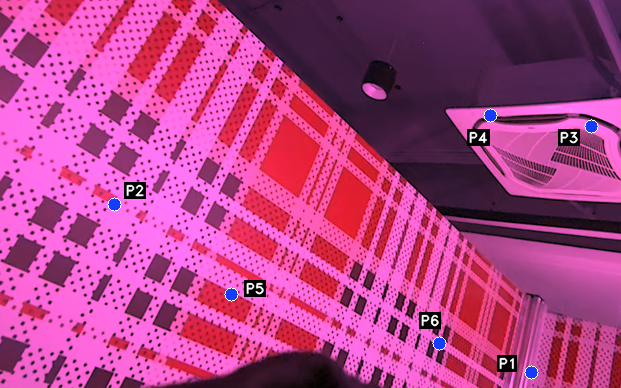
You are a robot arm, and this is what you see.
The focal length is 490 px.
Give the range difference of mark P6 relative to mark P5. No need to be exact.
0.26 m
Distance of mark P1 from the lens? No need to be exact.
0.96 m
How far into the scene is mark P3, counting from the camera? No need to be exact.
2.30 m
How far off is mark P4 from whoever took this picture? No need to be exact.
2.59 m
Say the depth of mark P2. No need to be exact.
0.47 m
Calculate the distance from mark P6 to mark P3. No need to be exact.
1.96 m
